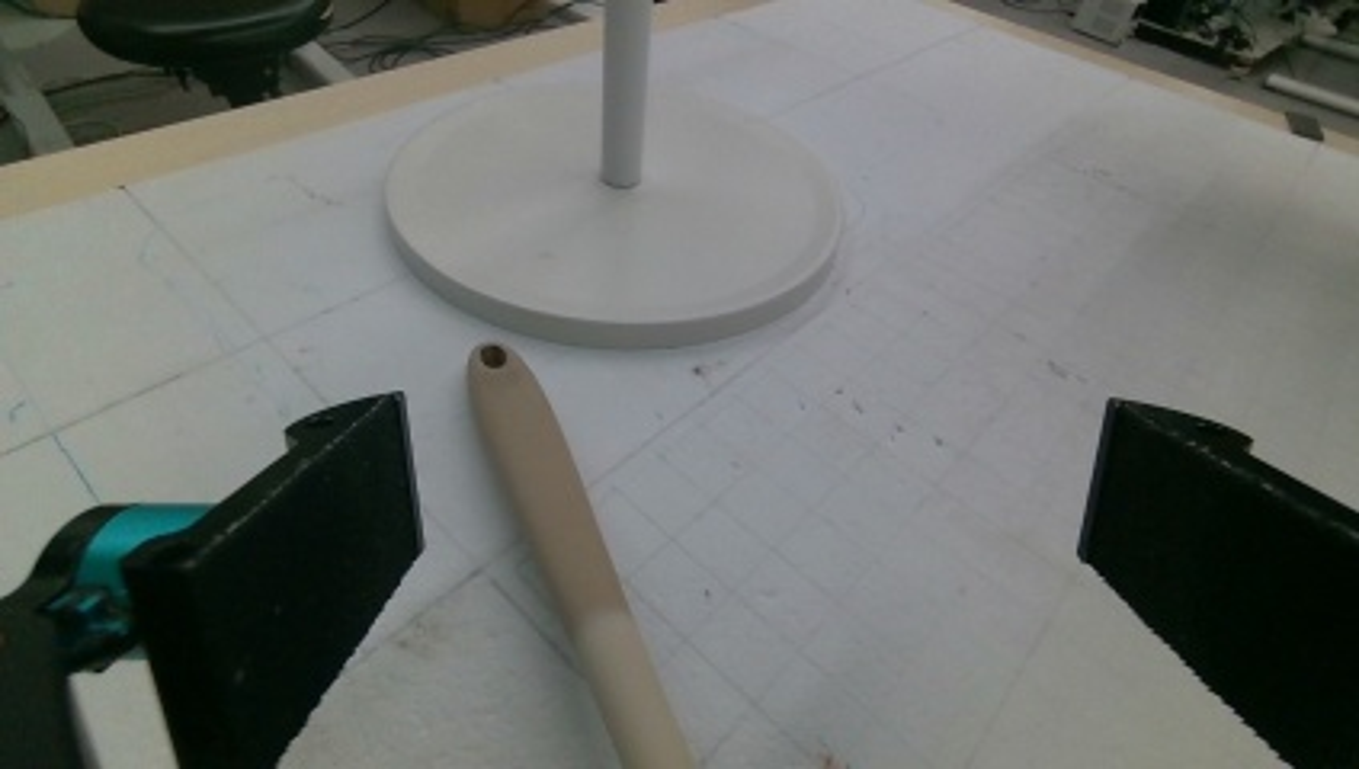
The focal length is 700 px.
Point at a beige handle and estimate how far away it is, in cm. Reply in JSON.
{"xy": [517, 421], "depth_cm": 21.5}
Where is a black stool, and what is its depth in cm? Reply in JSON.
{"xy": [219, 40], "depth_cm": 92.0}
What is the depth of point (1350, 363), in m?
0.304
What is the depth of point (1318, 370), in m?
0.299
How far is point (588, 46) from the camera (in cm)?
47.2
